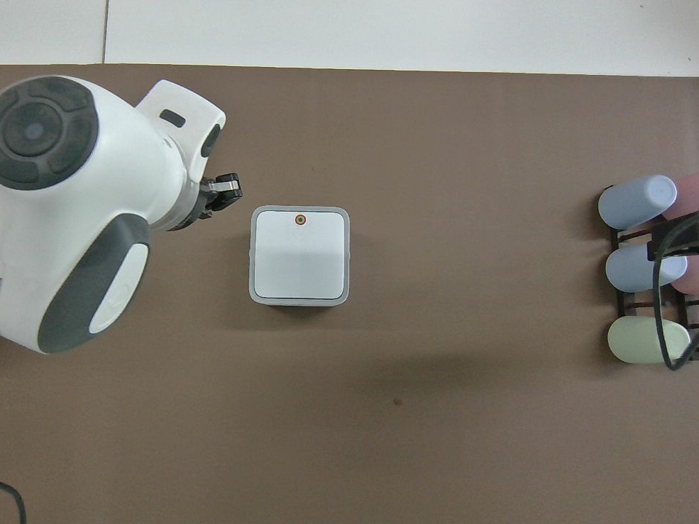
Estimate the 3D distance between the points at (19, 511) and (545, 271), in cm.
97.1
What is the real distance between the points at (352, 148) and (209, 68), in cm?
30.7
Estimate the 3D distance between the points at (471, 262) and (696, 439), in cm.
48.0
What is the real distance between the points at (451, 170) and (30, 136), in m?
0.754
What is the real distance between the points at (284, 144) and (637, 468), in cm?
82.6
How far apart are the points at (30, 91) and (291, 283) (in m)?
0.505
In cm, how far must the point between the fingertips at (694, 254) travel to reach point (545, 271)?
35.6
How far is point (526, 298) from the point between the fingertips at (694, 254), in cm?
35.7
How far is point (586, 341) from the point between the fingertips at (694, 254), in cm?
36.6
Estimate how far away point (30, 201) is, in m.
0.279
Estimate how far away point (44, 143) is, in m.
0.277
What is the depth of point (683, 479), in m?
0.841
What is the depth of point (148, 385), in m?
0.849
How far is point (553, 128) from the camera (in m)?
0.923
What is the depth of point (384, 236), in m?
0.891
